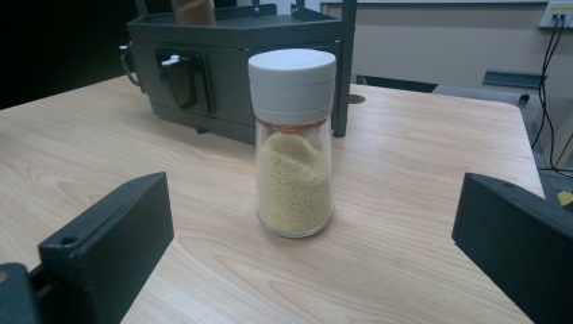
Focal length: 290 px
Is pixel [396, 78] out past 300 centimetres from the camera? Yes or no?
no
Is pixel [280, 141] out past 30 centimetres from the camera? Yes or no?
no
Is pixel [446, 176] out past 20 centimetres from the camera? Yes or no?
yes
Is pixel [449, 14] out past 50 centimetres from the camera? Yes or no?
yes
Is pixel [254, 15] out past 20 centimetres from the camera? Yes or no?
yes
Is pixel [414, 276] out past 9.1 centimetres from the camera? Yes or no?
yes
